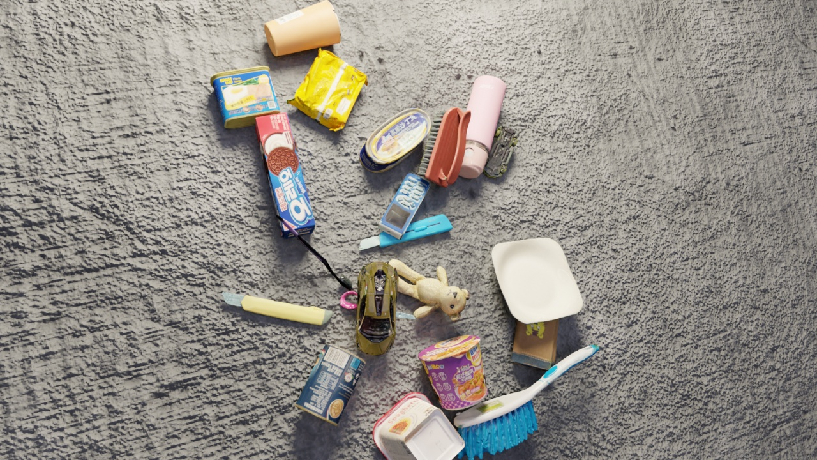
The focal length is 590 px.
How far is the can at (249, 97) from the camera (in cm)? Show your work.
Opposite edges: (218, 103), (273, 88)
True size ≈ 9.8 cm
Apparent size = √((273 - 218)² + (103 - 88)²) = 57 px
Distance = focal length × true size / apparent size = 590 × 9.8 / 57 = 101.4 cm
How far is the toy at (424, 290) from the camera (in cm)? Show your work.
Opposite edges: (388, 262), (459, 318)
True size ≈ 15.9 cm
Apparent size = √((459 - 388)² + (318 - 262)²) = 90 px
Distance = focal length × true size / apparent size = 590 × 15.9 / 90 = 104.2 cm
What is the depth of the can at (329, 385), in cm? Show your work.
Opposite edges: (347, 351), (315, 416)
True size ≈ 11.6 cm
Apparent size = √((347 - 315)² + (416 - 351)²) = 72 px
Distance = focal length × true size / apparent size = 590 × 11.6 / 72 = 95.1 cm
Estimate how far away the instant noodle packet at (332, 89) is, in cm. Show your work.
Opposite edges: (347, 62), (313, 119)
True size ≈ 12.0 cm
Apparent size = √((347 - 313)² + (119 - 62)²) = 66 px
Distance = focal length × true size / apparent size = 590 × 12.0 / 66 = 107.3 cm
